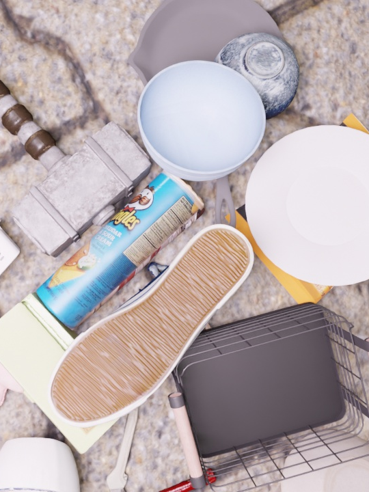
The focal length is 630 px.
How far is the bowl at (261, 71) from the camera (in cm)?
78.3
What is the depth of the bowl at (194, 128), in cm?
75.7
